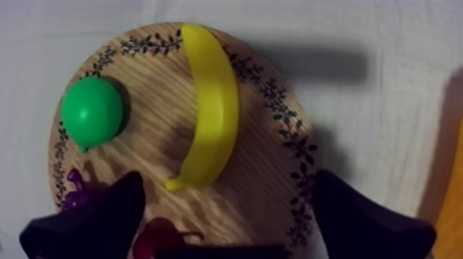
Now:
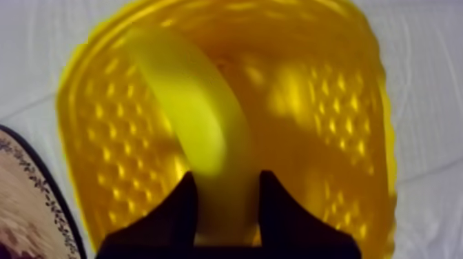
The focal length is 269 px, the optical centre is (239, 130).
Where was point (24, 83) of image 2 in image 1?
[306, 11]
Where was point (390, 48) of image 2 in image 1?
out of view
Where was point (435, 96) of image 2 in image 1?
out of view
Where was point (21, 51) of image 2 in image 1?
out of view
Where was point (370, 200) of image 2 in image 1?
out of view
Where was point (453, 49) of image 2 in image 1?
out of view
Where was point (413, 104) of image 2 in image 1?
out of view
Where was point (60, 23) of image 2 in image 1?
out of view
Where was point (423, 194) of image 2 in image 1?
out of view
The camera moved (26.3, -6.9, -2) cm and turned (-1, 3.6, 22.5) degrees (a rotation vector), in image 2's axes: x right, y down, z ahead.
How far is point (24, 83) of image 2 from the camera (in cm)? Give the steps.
Match in image 1: (306, 11)
Lens distortion: too large to triangulate
Depth: about 24.6 cm
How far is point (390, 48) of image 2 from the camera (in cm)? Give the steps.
Match in image 1: out of view, so can't triangulate
Depth: about 21.6 cm
